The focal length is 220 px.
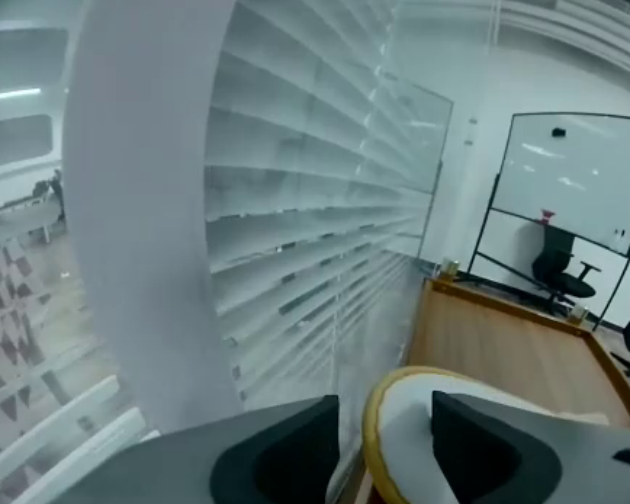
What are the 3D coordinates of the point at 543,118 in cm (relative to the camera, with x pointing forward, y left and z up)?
(108.3, -169.2, 120.9)

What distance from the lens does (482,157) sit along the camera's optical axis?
5.805 feet

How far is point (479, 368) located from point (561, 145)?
80.24 inches

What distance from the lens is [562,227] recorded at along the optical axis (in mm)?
960

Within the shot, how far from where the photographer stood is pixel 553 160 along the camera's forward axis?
1.030m

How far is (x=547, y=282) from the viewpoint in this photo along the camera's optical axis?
1274 millimetres

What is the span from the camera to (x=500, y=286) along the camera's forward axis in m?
1.885

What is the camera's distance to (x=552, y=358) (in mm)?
142

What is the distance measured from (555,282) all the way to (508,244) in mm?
677

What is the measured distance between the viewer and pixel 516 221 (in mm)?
1702

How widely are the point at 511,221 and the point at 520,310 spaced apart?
2.317 metres

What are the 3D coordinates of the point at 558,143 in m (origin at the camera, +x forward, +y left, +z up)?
(0.984, -1.706, 0.951)

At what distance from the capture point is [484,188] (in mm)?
1823

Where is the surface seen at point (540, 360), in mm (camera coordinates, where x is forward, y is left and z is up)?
(141, -244, -114)

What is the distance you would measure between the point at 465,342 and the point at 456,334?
13mm

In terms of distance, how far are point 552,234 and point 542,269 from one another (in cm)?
35.2

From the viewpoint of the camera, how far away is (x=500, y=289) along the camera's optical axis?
1.883m
